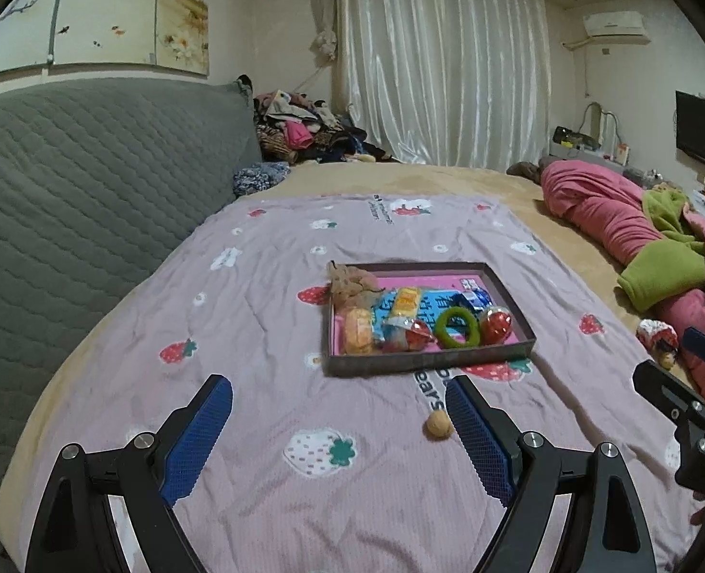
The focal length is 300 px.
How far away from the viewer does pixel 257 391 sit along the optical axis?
34.3cm

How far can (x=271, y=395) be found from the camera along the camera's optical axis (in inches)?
13.37

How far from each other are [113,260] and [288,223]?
0.473 meters

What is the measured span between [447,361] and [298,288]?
0.976 ft

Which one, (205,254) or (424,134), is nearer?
(205,254)

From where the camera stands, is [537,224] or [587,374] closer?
[587,374]

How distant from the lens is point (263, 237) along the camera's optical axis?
2.340 feet

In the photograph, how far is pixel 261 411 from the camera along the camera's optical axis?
1.037 feet

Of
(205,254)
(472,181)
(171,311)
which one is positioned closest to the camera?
(171,311)

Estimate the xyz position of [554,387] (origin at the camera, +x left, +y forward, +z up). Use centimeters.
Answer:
(-28.0, 32.1, -13.5)

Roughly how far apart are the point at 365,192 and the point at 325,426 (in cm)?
93.9

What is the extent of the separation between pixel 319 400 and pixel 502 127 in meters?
3.094

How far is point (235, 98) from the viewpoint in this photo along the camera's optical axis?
1335 mm

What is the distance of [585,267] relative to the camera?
23.96 inches

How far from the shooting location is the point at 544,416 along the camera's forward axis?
283mm

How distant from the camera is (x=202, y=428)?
81 mm

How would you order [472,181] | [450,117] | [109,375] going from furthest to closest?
[450,117] > [472,181] > [109,375]

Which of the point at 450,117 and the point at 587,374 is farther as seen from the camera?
the point at 450,117

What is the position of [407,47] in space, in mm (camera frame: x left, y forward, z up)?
(-502, 1943, 2100)

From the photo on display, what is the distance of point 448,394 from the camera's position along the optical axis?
11.3 centimetres

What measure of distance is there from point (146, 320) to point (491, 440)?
553mm

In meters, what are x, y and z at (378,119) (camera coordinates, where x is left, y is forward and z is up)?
(-0.233, 2.280, 1.450)

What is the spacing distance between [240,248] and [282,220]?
0.174 m
